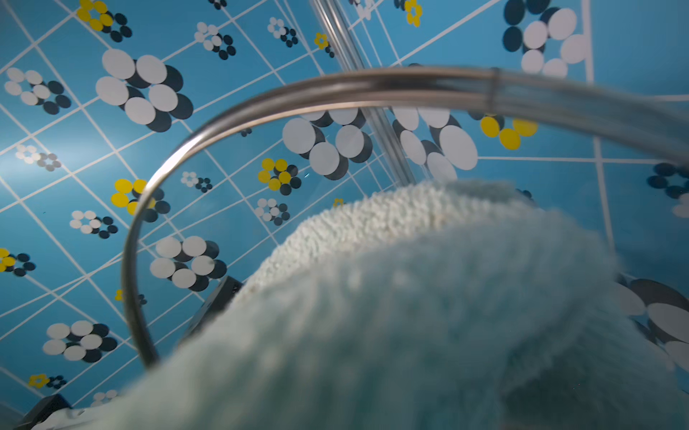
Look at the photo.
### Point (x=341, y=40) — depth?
About 569 millimeters from the camera.

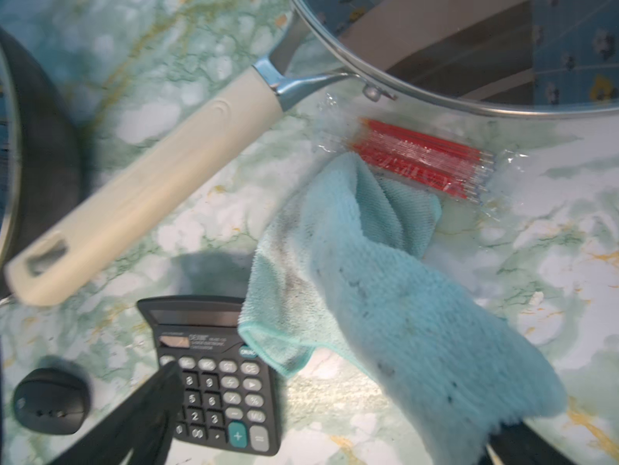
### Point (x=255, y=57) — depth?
About 246 millimeters from the camera.

